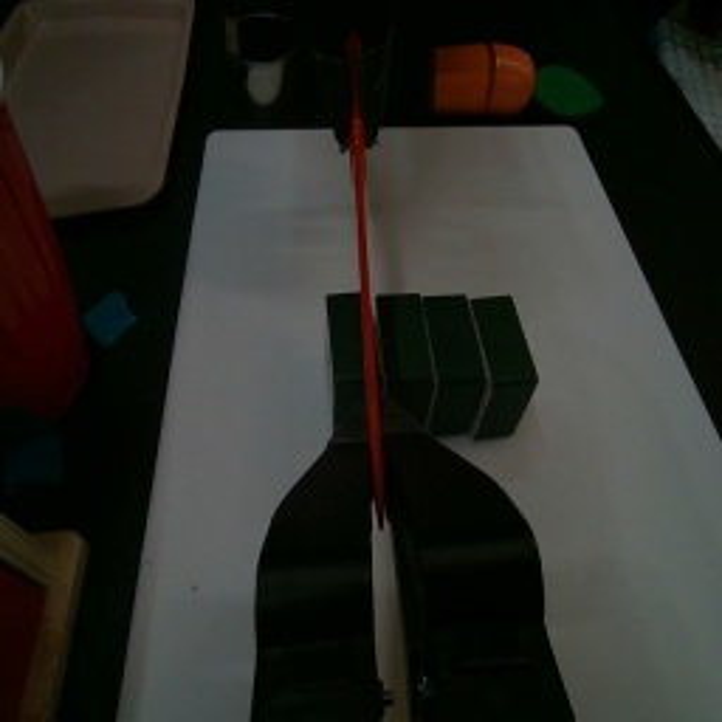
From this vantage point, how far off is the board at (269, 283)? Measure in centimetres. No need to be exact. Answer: I'd say 26 cm.
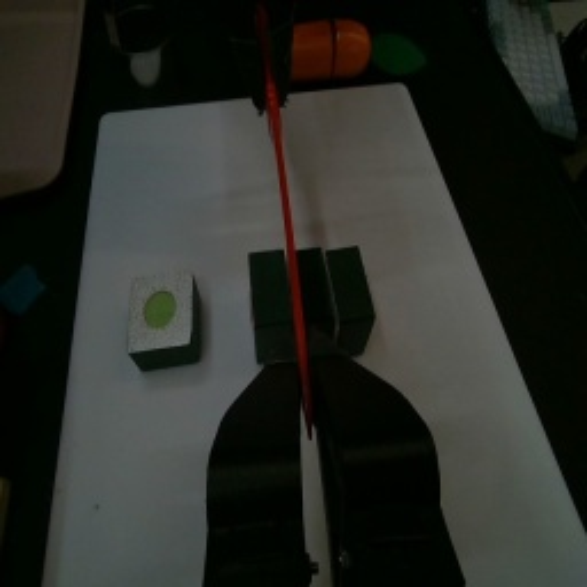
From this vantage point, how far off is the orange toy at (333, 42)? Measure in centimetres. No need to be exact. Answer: I'd say 33 cm.
